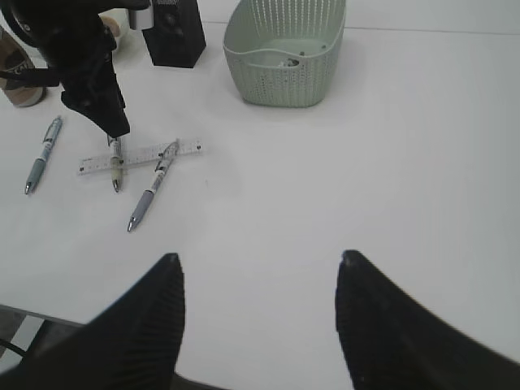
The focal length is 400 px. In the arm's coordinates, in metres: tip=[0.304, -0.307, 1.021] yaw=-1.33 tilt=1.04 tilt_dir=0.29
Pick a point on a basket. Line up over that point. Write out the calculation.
Basket: at (284, 57)
Where the gripper would land: (281, 388)
Offset right in the picture ≈ 0.025 m
Offset up in the picture ≈ 0.378 m
Picture right, in the arm's axes = (cos(yaw), sin(yaw)) = (cos(-1.33), sin(-1.33)) = (0.238, -0.971)
Picture up, in the arm's axes = (-sin(yaw), cos(yaw)) = (0.971, 0.238)
Move = offset right × picture right + offset up × picture up = 0.025 × (0.238, -0.971) + 0.378 × (0.971, 0.238) = (0.373, 0.066) m
Goal = tip + move = (0.304, -0.307) + (0.373, 0.066) = (0.677, -0.241) m
Length of the move = √(0.373² + 0.066²) = 0.379 m
Lined up already (within 0.02 m)? 0.379 ≥ 0.02, so no
